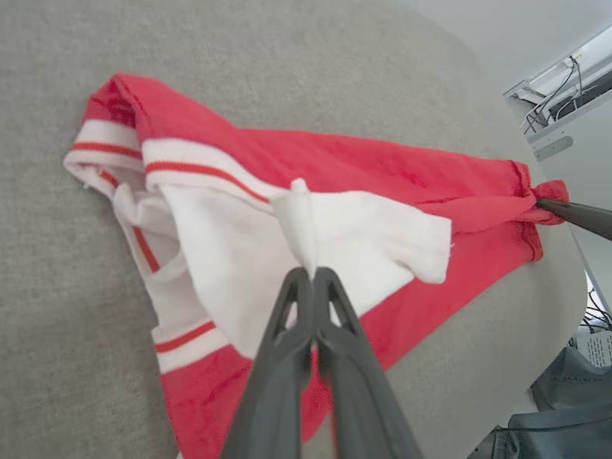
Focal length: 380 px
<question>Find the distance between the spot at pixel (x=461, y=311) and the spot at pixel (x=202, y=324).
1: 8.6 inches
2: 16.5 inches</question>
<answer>1</answer>
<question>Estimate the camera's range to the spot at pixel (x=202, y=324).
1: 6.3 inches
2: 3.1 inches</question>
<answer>1</answer>
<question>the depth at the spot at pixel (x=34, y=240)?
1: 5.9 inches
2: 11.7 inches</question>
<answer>1</answer>
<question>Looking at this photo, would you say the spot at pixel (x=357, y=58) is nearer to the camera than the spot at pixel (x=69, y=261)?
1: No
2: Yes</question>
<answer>1</answer>
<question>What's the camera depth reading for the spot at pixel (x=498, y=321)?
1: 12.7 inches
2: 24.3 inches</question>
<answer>1</answer>
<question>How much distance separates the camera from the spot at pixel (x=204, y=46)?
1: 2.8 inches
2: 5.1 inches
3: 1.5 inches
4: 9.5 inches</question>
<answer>4</answer>
